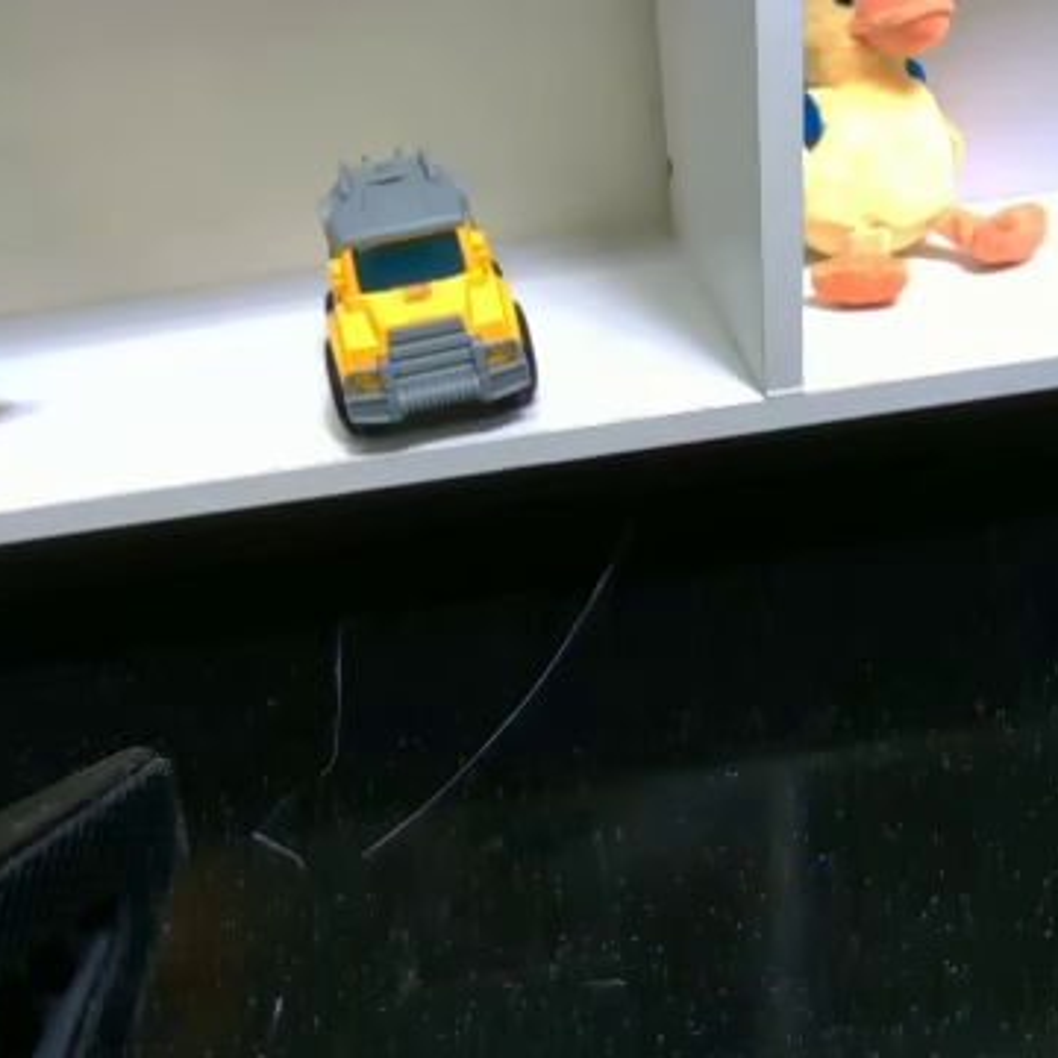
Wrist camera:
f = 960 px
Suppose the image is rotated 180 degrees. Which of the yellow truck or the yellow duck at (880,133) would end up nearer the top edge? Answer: The yellow truck
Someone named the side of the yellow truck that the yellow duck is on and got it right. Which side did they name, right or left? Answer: Right
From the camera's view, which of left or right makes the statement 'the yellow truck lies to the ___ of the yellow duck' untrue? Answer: Right
